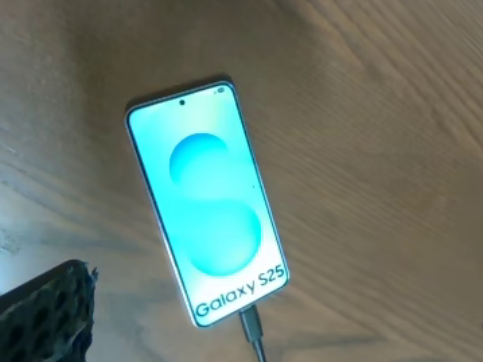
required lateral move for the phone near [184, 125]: left
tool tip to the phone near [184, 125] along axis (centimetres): 17
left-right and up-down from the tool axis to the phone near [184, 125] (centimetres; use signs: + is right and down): -6, 4
